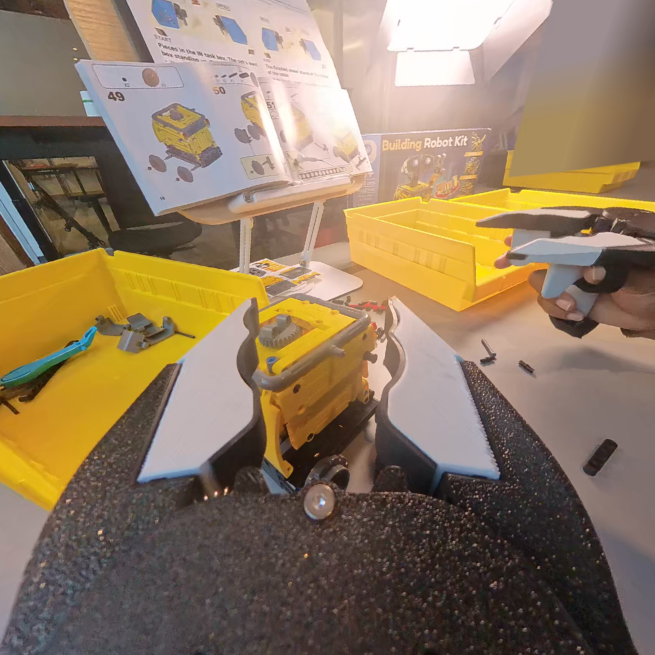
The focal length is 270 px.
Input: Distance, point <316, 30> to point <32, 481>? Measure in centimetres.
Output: 60.7
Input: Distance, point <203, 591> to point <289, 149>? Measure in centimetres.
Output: 42.0
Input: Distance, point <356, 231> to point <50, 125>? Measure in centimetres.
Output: 137.8
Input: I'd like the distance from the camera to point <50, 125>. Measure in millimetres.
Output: 1059
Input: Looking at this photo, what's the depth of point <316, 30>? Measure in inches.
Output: 16.2
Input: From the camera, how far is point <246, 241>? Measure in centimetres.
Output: 38.0
